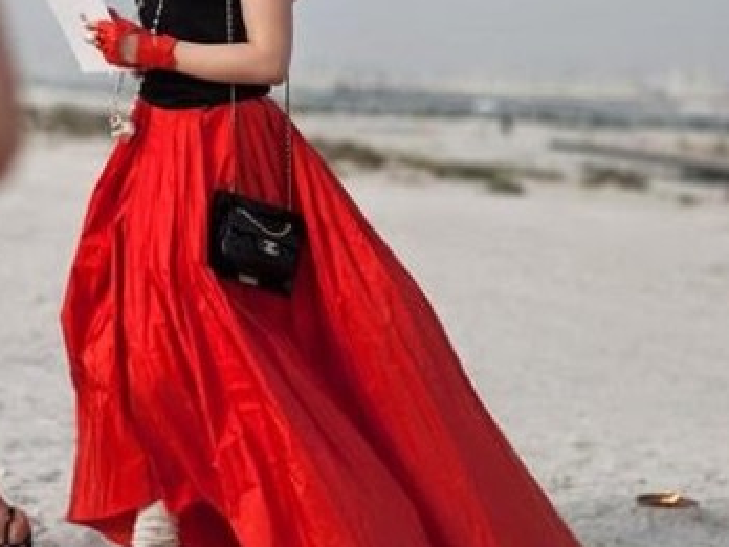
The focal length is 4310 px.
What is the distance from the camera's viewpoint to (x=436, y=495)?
840 cm

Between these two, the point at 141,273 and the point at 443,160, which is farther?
the point at 443,160

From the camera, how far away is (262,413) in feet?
26.4

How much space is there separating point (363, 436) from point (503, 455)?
15.3 inches

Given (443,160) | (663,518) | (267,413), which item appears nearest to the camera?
(267,413)

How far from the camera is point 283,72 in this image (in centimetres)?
834

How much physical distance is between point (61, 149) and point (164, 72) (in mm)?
52293

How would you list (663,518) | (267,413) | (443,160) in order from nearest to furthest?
(267,413)
(663,518)
(443,160)

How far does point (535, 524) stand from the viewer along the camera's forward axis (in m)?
8.67

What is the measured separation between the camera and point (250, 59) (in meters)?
8.25

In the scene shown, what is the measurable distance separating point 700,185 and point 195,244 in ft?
216

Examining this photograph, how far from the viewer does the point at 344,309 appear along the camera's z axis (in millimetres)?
8387

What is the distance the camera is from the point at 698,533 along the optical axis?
39.5 feet

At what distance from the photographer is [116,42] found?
818cm

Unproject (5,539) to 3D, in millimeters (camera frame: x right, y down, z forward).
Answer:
(-767, 568, 9213)

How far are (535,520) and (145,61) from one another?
4.14 feet

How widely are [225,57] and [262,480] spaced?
829 millimetres

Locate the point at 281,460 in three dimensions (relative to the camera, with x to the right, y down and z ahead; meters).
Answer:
(-0.15, 0.35, 8.03)

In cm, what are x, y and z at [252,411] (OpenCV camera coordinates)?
(-21, 26, 806)

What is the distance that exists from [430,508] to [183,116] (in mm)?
907

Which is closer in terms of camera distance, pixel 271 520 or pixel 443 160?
pixel 271 520

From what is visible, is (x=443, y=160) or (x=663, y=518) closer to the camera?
(x=663, y=518)

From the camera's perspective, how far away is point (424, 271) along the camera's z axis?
28840 mm
